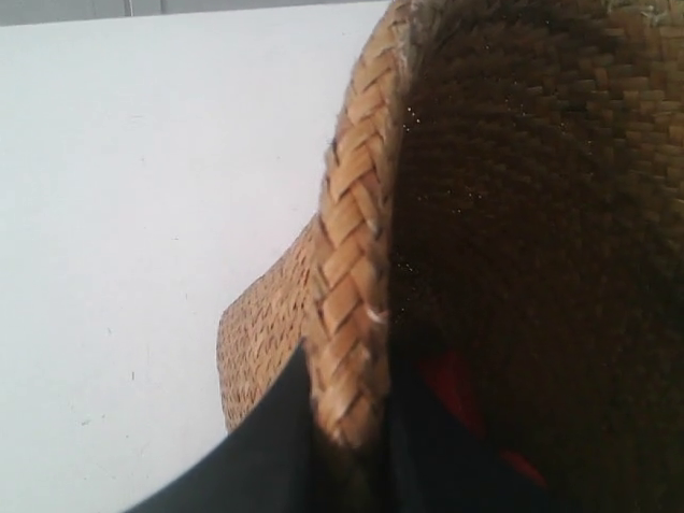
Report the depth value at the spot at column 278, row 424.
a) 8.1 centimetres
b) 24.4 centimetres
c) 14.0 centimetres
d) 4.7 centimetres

a

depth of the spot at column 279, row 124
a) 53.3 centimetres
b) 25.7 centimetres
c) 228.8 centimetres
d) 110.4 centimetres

a

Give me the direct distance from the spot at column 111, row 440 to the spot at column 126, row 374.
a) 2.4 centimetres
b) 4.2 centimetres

b

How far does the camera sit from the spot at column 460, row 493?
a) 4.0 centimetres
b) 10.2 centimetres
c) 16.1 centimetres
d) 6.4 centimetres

d

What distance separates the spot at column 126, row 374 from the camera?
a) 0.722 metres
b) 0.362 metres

b

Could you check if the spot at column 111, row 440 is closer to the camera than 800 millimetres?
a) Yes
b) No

a

